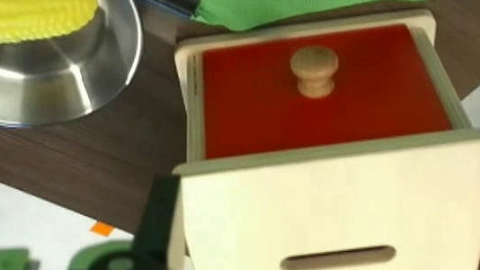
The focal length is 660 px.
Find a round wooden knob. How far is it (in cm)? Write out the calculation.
Position in the image: (315, 72)
Opposite edges: (314, 46), (314, 97)
Span in pixels = 97 - 46 = 51 px
Physical span ≈ 2.6 cm
Distance from the camera = focal length * physical span / span in pixels = 660 * 2.6 / 51 = 33.6 cm
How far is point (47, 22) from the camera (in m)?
0.335
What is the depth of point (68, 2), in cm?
33.4
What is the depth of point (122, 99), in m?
0.408
